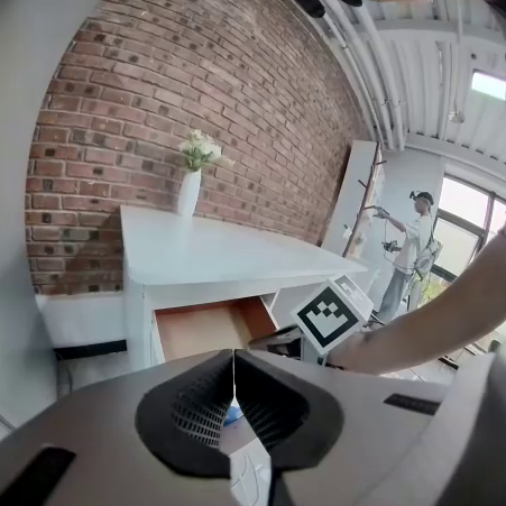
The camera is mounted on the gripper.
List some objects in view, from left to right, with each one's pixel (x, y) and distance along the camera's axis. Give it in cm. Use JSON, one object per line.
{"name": "white vase", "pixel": [191, 185], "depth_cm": 60.1}
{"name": "white cabinet with drawer", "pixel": [192, 285], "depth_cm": 26.4}
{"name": "white flower bouquet", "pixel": [200, 149], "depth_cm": 49.4}

